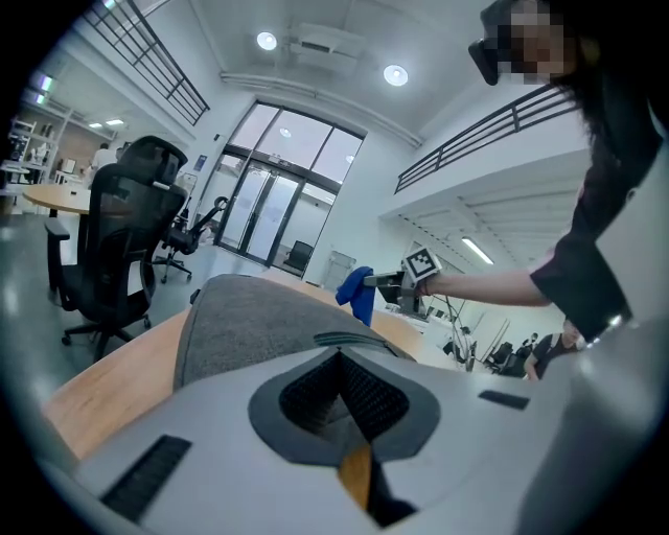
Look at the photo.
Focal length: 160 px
(1) I need to know which is nearer the camera, the grey hump seen at (x=241, y=319) or the spot at (x=290, y=191). Use a full sentence.
Solution: In the depth comparison of the grey hump seen at (x=241, y=319) and the spot at (x=290, y=191), the closer one is the grey hump seen at (x=241, y=319).
(2) Find the depth of the spot at (x=473, y=264). Use a full sentence.
Solution: The spot at (x=473, y=264) appears at a camera distance of 449 centimeters.
(3) Of the two, the spot at (x=268, y=200) and the spot at (x=195, y=279), which one is farther back? Use a full sentence.
Solution: Between the spot at (x=268, y=200) and the spot at (x=195, y=279), the object deeper in the scene is the spot at (x=268, y=200).
(4) In this photo, does the spot at (x=372, y=187) lie less than 500 centimeters from the point the shot was taken from?
Solution: Yes
(5) How far is the spot at (x=226, y=214) from where the picture was taken? Use a full sentence.
Solution: The distance between the lens and the spot at (x=226, y=214) is 356 centimeters.
